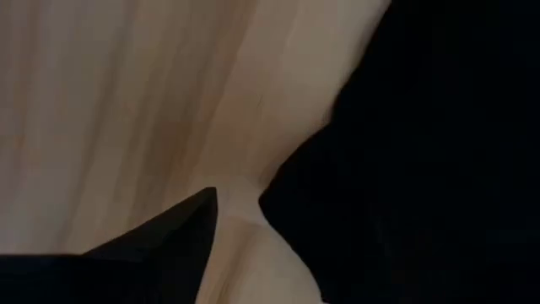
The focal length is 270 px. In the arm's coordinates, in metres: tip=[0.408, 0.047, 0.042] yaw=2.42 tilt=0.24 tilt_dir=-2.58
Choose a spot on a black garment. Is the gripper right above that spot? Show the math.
Black garment: at (437, 151)
Spot straight below the gripper: (288, 185)
Error right in the image ~ 0.073 m
Error up in the image ~ 0.017 m
Image right, in the arm's axes = (cos(yaw), sin(yaw)) = (cos(2.42), sin(2.42)) = (-0.751, 0.661)
Image up, in the arm's axes = (-sin(yaw), cos(yaw)) = (-0.661, -0.751)
Move = error right * image right + error up * image up = 0.073 * (-0.751, 0.661) + 0.017 * (-0.661, -0.751) = (-0.066, 0.035) m
New position = tip + move = (0.408, 0.047) + (-0.066, 0.035) = (0.342, 0.082) m
Distance to move = sqrt((-0.066)**2 + 0.035**2) = 0.075 m
Lined up (within 0.02 m)? 0.075 >= 0.02, so no
